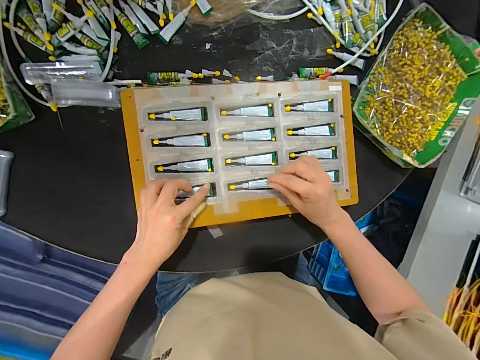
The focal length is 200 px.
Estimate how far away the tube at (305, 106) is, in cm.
35.7
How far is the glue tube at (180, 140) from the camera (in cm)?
32.4
